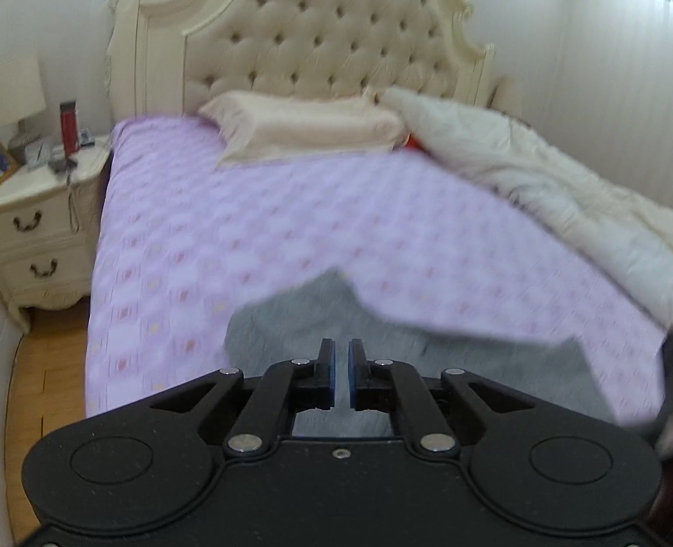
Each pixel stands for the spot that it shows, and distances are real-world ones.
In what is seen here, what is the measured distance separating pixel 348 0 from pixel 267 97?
569 millimetres

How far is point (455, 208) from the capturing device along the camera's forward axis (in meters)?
0.71

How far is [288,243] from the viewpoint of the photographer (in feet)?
1.63

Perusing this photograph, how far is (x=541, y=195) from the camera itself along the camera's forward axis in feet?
2.53

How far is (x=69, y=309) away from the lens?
964mm

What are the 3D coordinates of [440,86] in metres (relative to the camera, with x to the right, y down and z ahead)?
(0.523, -0.955, 1.412)

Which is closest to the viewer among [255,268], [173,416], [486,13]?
[173,416]

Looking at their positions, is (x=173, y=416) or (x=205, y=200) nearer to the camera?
(x=173, y=416)

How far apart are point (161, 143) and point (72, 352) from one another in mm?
773

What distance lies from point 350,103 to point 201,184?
747 millimetres

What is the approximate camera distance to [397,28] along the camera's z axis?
1127mm

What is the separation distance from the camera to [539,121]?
1804 millimetres

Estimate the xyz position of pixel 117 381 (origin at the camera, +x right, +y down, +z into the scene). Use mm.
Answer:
(-229, 113, 273)

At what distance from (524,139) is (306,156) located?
39.43 inches

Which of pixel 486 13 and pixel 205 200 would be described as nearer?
pixel 205 200

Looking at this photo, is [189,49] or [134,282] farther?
[189,49]

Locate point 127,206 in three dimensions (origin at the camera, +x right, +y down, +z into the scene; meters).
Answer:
(-0.417, -0.133, 0.547)

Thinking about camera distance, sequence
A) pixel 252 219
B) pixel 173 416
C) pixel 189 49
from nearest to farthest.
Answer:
pixel 173 416, pixel 252 219, pixel 189 49

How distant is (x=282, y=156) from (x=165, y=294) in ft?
1.83

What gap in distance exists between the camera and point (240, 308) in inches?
14.78

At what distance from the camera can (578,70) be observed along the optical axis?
1414 mm

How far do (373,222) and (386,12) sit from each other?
1.14 m

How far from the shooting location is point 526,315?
1.429ft
